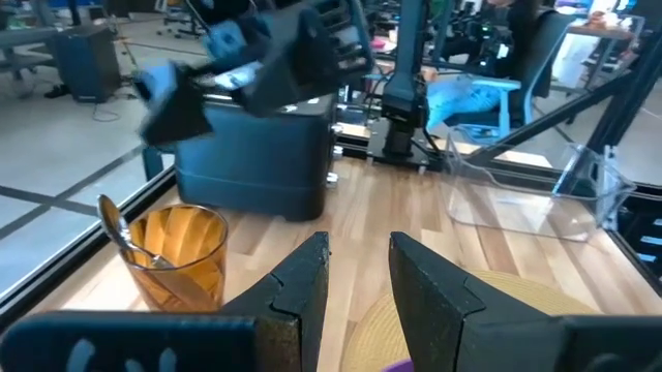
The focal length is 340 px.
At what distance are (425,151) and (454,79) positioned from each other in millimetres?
1367

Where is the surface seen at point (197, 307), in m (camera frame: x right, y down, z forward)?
(-0.128, 0.111, 0.314)

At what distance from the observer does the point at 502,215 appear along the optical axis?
550 millimetres

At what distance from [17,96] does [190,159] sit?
3703 mm

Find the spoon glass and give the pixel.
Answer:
(177, 256)

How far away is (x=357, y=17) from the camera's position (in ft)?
0.70

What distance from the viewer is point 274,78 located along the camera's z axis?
0.648 ft

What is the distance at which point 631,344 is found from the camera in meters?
0.04

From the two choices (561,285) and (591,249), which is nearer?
(561,285)

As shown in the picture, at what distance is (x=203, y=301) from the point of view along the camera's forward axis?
0.31 m

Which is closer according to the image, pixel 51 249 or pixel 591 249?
pixel 591 249

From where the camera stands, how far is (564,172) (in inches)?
25.55

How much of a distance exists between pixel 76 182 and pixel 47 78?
6.576ft

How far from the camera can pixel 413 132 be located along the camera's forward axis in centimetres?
68.2

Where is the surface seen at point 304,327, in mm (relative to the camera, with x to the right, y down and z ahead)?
(-5, 26, 64)

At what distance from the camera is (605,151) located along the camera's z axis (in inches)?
23.77

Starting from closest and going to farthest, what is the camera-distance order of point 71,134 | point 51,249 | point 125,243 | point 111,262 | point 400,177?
point 125,243 < point 111,262 < point 400,177 < point 51,249 < point 71,134

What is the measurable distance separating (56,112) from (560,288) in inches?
142.87
